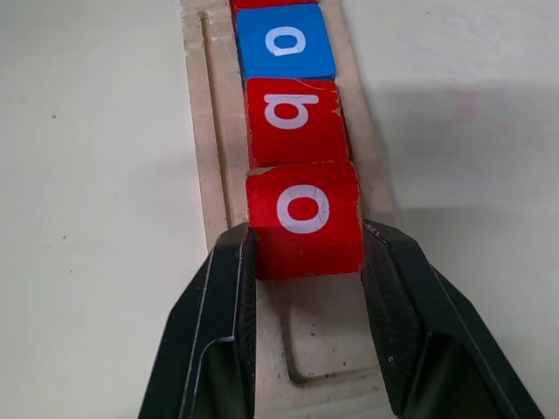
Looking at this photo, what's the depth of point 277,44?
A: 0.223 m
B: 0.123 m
B
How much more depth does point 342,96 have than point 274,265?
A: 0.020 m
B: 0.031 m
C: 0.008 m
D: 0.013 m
B
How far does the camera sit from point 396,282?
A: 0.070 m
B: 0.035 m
A
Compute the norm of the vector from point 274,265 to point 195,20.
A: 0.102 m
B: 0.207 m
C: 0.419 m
A
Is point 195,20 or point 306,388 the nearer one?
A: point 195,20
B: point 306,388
B
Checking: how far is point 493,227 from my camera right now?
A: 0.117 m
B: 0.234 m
A
